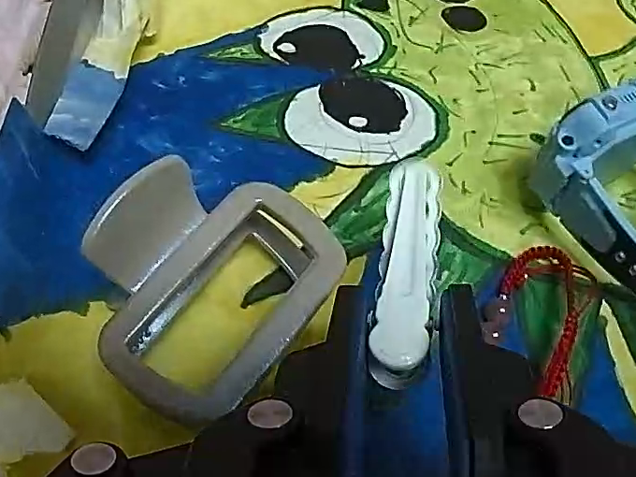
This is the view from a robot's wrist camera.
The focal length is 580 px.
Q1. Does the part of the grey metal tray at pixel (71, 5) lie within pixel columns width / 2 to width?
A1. no

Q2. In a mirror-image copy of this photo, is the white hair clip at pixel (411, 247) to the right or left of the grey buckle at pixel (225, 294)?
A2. left

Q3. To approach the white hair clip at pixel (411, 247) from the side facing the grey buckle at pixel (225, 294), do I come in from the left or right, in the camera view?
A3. left

